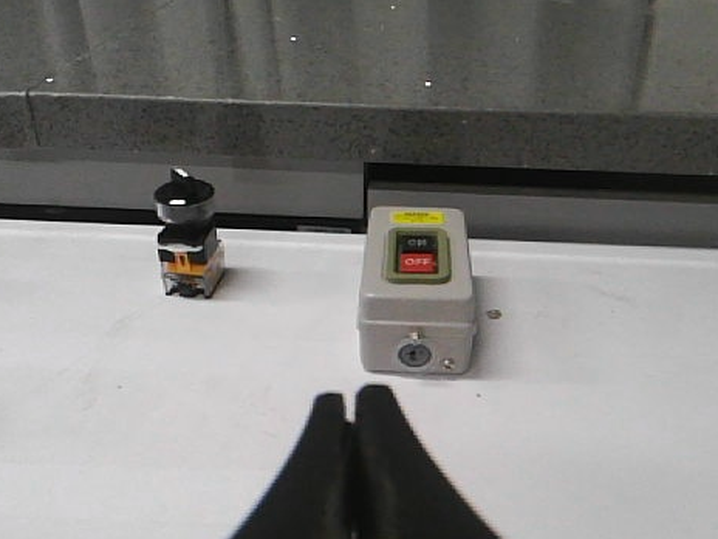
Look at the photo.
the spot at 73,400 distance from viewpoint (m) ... 0.38
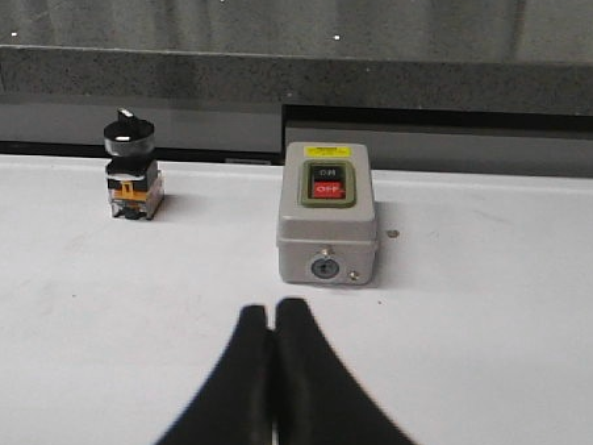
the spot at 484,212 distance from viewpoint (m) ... 0.48
